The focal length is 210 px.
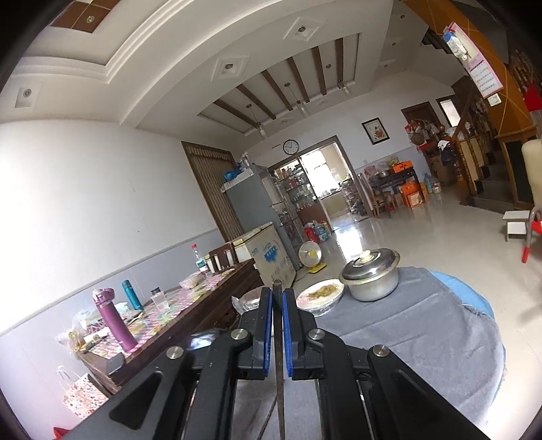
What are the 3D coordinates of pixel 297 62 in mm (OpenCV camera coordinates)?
(332, -2509, 2147)

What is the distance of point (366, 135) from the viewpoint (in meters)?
4.009

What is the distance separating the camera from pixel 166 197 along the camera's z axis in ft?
6.890

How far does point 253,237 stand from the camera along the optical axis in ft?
7.290

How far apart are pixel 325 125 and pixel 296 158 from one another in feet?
3.489

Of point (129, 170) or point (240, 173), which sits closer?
point (129, 170)

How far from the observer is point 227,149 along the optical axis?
4.050m

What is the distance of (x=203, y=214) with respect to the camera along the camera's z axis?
8.712 ft

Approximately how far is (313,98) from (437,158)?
9.982 ft

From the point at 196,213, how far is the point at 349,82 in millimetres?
3821

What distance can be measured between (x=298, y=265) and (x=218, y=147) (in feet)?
8.909

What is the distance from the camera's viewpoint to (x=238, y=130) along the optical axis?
3703 millimetres

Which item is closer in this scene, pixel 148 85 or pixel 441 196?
pixel 148 85

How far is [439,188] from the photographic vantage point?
10.782 feet

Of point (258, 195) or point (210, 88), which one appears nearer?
point (210, 88)

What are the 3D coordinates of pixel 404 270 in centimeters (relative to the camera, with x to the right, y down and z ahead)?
(48.0, 11.6, 65.5)

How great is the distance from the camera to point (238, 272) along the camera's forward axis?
3.430 feet

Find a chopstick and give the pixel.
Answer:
(278,338)
